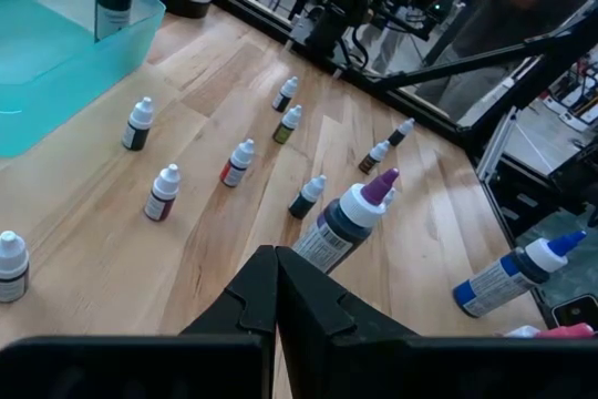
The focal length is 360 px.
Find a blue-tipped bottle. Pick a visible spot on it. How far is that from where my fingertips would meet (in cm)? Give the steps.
Where the fingertips would meet: pixel (280, 266), depth ≈ 11.0 cm
Blue-tipped bottle: pixel (523, 269), depth ≈ 31.2 cm
Forward = object depth − fingertip depth = 31.2 − 11.0 = 20.2 cm
Right of the fingertips ≈ 23.3 cm
Down from the fingertips ≈ 3.9 cm
Total distance = √(forward² + right² + down²) = √(20.2² + 23.3² + 3.9²) = 31.1 cm
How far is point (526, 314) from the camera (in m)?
0.399
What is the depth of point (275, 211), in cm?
33.6
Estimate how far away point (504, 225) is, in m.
0.529
